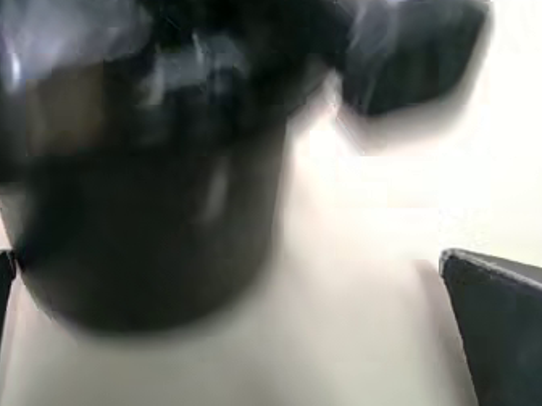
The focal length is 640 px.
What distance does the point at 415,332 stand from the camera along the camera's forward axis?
10.6 centimetres

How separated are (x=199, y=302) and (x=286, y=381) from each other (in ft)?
0.060

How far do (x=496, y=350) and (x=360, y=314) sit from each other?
0.95 inches

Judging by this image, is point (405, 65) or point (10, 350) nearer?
point (405, 65)

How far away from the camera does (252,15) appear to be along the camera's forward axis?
6.4 centimetres

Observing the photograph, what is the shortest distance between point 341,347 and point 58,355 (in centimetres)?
4.5

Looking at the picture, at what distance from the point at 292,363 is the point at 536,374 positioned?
3.6cm

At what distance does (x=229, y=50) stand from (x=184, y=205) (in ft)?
0.071

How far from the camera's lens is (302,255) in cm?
11.4

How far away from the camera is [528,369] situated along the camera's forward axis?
0.265ft

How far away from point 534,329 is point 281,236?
4.8cm

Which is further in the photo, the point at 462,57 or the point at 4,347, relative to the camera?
the point at 4,347

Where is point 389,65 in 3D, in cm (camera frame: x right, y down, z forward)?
(1.0, -1.2, 5.7)

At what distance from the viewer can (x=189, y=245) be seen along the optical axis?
0.086 meters

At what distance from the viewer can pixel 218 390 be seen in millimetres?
97

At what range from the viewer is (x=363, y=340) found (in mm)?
104

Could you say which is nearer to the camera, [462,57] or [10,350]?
[462,57]

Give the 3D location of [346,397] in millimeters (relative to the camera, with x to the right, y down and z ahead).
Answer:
(11, 30, 98)

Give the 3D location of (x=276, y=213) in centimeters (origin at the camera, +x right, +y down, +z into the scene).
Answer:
(0.1, 0.2, 10.7)

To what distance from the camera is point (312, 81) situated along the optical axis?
0.068 m

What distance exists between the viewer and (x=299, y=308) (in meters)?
0.108
